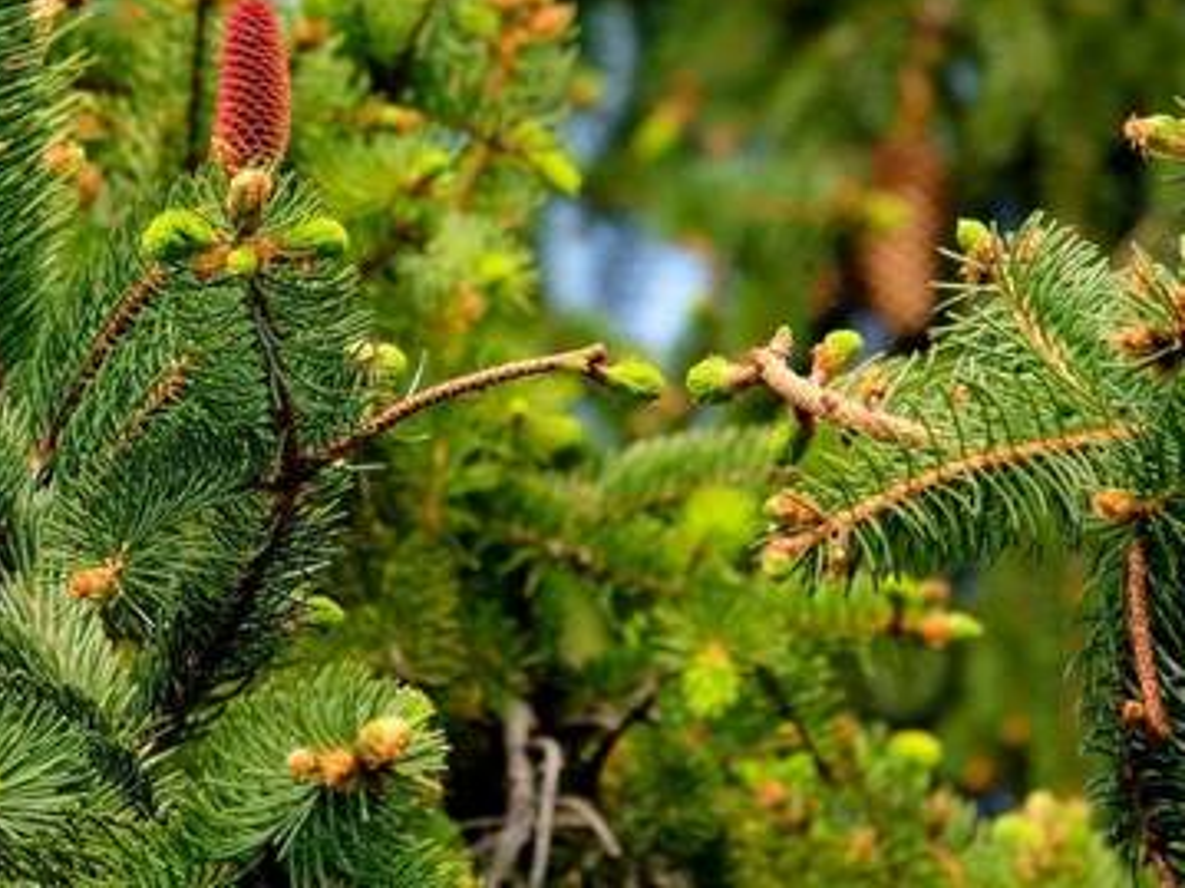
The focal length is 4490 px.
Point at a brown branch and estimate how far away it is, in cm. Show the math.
Position in the image: (945, 477)
Edge pixels: (770, 546), (1137, 427)
Size in the image = √((1137 − 770)² + (546 − 427)²) = 386 px
Real size ≈ 9.4 cm
Distance = focal length × real size / size in the image = 4490 × 9.4 / 386 = 109.3 cm
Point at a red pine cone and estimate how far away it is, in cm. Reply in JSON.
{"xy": [252, 90], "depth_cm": 111.8}
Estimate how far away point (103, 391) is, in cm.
114.4
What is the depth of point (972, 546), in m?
1.105
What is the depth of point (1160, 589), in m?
1.087
